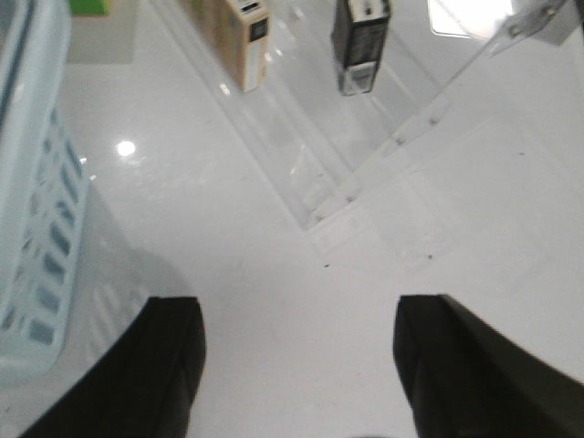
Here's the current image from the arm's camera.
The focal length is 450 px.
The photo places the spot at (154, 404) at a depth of 7.5 cm.
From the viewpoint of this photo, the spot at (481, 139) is 42.7 cm away.
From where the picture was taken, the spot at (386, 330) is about 34.8 cm away.
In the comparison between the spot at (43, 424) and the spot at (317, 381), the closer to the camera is the spot at (43, 424).
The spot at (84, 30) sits 42.9 cm from the camera.
